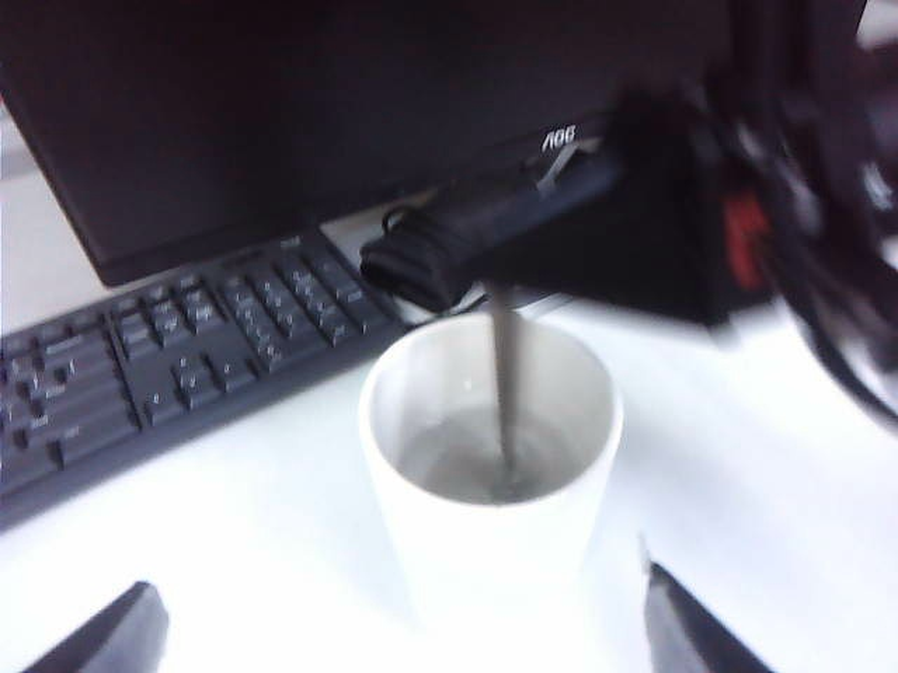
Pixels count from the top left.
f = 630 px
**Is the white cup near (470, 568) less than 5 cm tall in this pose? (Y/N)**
N

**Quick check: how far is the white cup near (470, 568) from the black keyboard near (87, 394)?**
Around 25.6 cm

